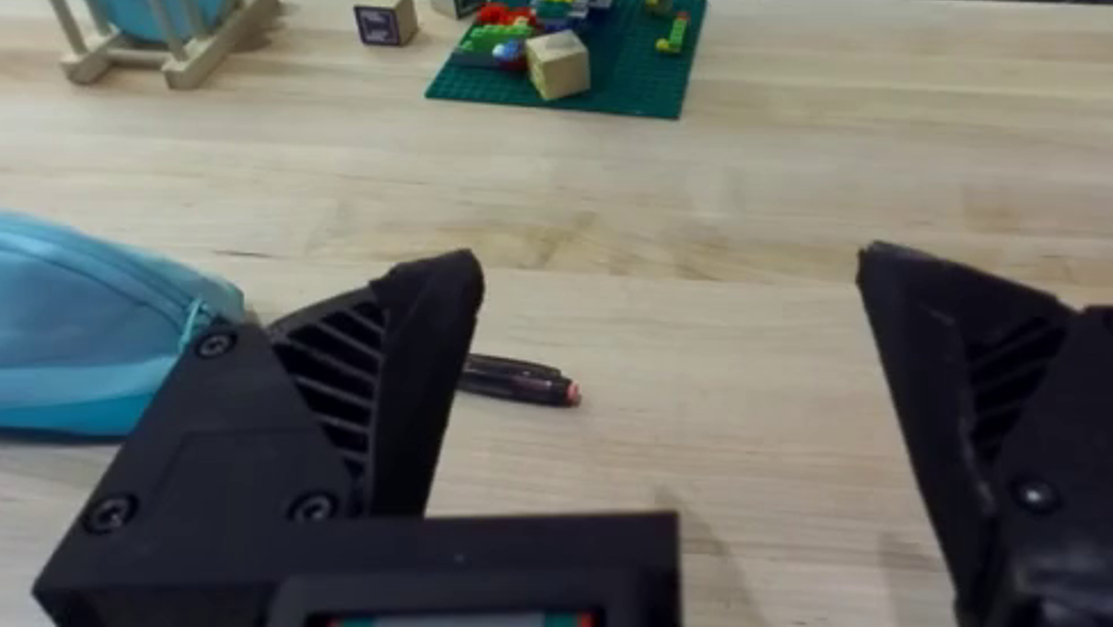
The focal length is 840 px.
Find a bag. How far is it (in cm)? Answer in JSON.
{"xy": [65, 315], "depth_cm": 31.0}
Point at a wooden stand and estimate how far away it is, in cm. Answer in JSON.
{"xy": [110, 49], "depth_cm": 54.4}
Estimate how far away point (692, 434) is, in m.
0.33
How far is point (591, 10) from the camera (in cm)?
60.1
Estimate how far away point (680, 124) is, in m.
0.50
